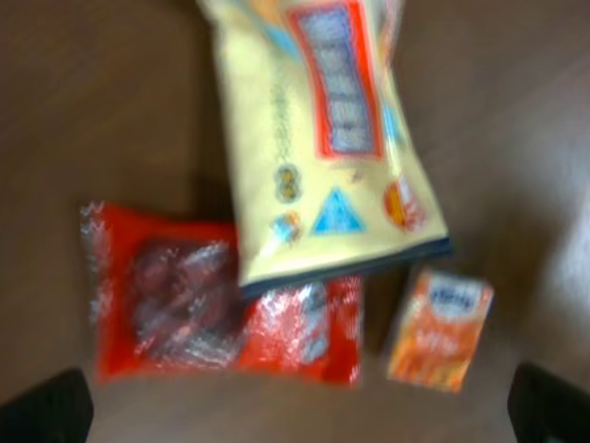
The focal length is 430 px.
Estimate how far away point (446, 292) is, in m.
0.276
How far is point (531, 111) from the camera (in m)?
0.284
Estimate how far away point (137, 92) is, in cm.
26.2
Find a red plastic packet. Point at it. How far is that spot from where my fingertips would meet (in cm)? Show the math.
Where the fingertips would meet: pixel (299, 388), depth: about 9.5 cm
Red plastic packet: pixel (175, 324), depth: about 25.7 cm
Forward = object depth - fingertip depth = 25.7 - 9.5 = 16.2 cm
Right of the fingertips: about -7.6 cm
Down from the fingertips: about 1.9 cm
Straight-line distance = sqrt(forward^2 + right^2 + down^2) = sqrt(16.2^2 + (-7.6)^2 + 1.9^2) = 18.0 cm
